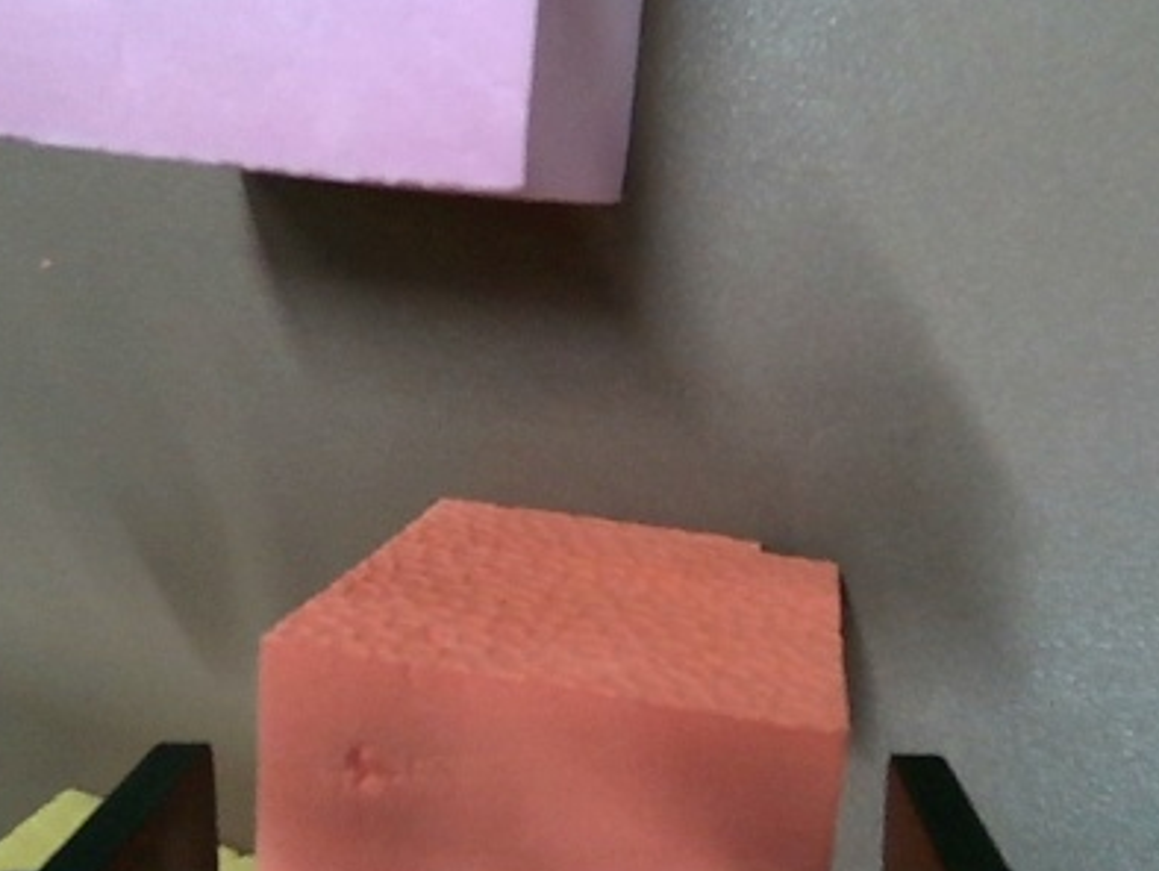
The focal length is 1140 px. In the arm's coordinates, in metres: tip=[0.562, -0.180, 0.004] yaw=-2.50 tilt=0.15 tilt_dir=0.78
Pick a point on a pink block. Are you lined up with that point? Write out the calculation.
Pink block: at (545, 807)
Going straight down, the gripper lands at: (552, 811)
Error right in the picture: about 0.011 m
Error up in the picture: about 0.026 m
Picture right, in the arm's axes = (cos(yaw), sin(yaw)) = (cos(-2.50), sin(-2.50)) = (-0.801, -0.598)
Picture up, in the arm's axes = (-sin(yaw), cos(yaw)) = (0.598, -0.801)
Move = error right * picture right + error up * picture up = 0.011 * (-0.801, -0.598) + 0.026 * (0.598, -0.801) = (0.007, -0.027) m
New position = tip + move = (0.562, -0.180) + (0.007, -0.027) = (0.569, -0.207) m
Distance to move = sqrt(0.007^2 + (-0.027)^2) = 0.028 m
Lined up (within 0.02 m)? 0.028 >= 0.02, so no
